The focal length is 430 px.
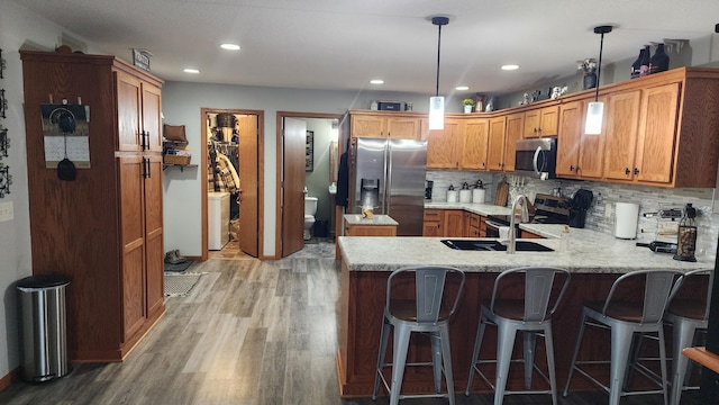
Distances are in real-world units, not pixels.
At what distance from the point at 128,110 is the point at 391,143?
3166 millimetres

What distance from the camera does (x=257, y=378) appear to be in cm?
288

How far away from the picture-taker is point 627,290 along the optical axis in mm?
2814

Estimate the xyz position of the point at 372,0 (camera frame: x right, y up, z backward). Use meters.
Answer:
(0.07, 1.16, -2.46)

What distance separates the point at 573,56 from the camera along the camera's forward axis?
373 cm

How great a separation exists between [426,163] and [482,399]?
3454mm

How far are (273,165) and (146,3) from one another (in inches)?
133

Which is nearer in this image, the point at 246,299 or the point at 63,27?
the point at 63,27

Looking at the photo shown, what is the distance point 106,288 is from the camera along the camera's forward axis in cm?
300

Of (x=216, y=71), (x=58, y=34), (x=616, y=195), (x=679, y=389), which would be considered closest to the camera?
(x=679, y=389)

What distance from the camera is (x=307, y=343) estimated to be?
11.2 feet

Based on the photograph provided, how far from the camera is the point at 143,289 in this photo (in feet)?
11.3

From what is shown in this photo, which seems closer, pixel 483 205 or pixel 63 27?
pixel 63 27

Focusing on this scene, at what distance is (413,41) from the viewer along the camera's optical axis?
3.32 metres

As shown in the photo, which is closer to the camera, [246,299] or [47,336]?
[47,336]

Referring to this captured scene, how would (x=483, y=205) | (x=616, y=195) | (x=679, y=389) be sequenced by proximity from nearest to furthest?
(x=679, y=389) < (x=616, y=195) < (x=483, y=205)

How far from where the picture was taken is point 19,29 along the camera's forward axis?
2.72m

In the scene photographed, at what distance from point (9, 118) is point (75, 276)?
109 cm

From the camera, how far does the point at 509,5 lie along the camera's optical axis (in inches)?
98.9

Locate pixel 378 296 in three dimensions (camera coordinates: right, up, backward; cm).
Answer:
(12, -59, -268)

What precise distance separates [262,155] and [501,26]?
3820 mm

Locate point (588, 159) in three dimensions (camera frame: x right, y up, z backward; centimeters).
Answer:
(201, 38, -378)

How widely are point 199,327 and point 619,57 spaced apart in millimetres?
4298
